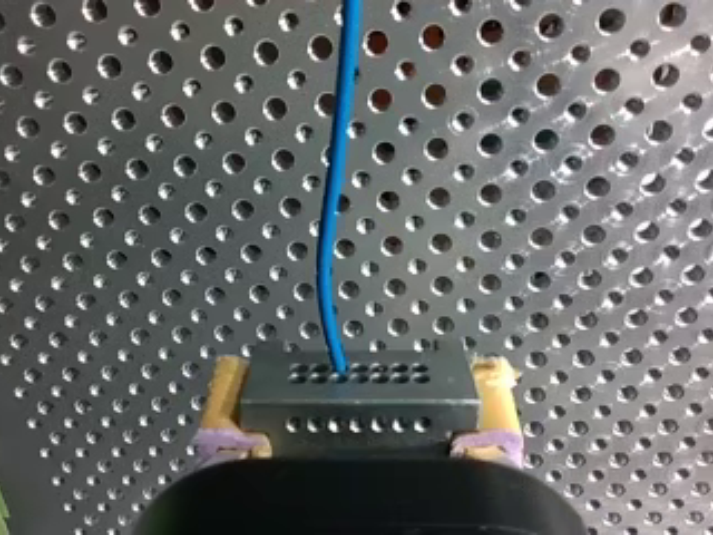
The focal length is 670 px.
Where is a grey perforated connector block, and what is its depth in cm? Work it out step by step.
Position in the image: (386, 409)
Edge pixels: (241, 400), (477, 400)
Apparent size = 477 - 241 = 236 px
True size ≈ 3.9 cm
Depth = focal length · true size / apparent size = 670 · 3.9 / 236 = 11.1 cm
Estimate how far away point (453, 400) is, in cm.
10.9
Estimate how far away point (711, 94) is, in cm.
23.8
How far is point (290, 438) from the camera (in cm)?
11.2
